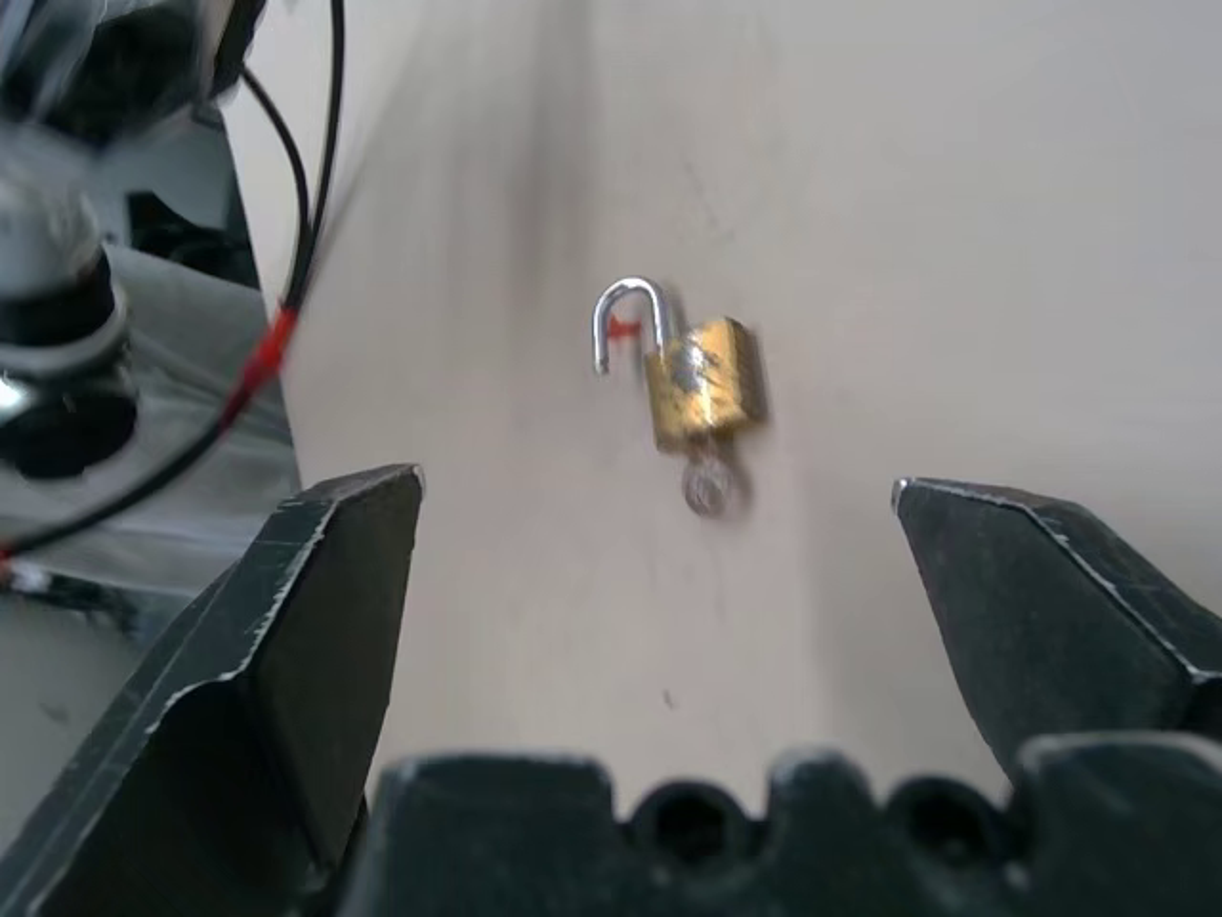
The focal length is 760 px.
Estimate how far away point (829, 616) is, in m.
0.13
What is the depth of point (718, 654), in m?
0.15
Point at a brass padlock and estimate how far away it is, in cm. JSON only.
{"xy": [701, 371], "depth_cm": 15.9}
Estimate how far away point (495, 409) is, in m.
0.22
